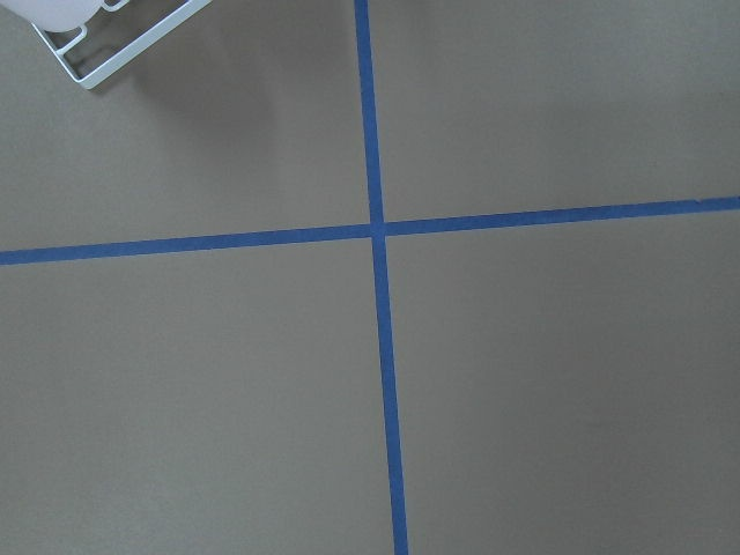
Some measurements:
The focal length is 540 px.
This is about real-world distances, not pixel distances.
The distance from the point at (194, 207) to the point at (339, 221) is 0.105 meters.
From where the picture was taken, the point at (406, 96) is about 0.389 meters away.
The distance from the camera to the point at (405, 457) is 0.387 meters.
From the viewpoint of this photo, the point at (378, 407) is 0.387 meters away.
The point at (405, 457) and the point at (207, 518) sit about 0.149 meters from each other.
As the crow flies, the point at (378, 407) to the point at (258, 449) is 0.092 meters.
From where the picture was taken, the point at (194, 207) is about 0.389 meters away.
